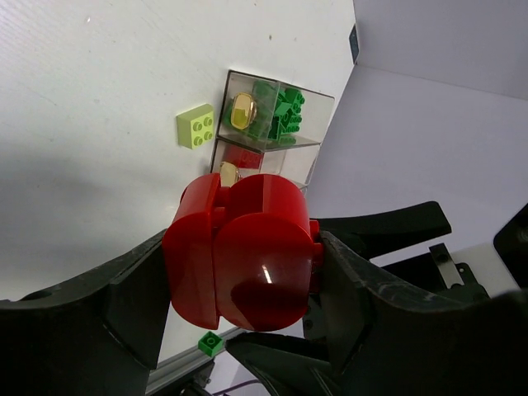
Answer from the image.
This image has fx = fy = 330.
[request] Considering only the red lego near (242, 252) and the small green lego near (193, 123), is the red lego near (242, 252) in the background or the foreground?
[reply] The foreground.
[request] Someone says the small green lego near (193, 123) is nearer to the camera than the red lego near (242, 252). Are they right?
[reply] No.
